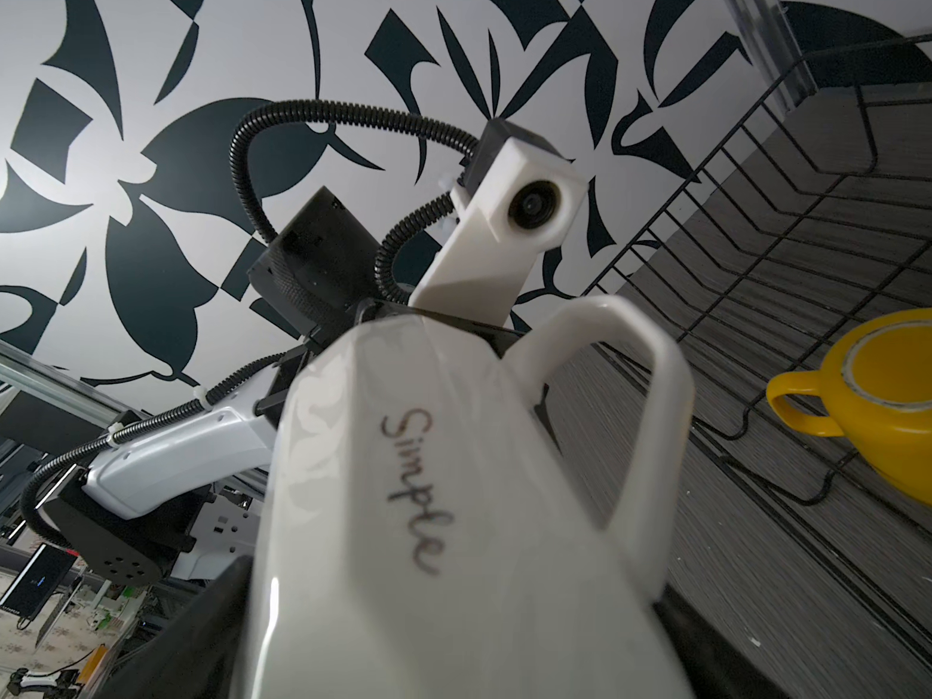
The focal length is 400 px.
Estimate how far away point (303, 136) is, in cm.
51.1
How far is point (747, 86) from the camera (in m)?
0.551
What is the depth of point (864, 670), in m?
0.248
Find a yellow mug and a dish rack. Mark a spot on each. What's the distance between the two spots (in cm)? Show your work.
Yellow mug: pixel (918, 356), depth ≈ 20.6 cm
Dish rack: pixel (806, 237), depth ≈ 41.4 cm
Difference in the image plane ≈ 17.1 cm
Depth difference = 41.4 - 20.6 = 20.8 cm
Total distance = √(difference in the image plane² + depth difference²) = √(17.1² + 20.8²) = 26.9 cm
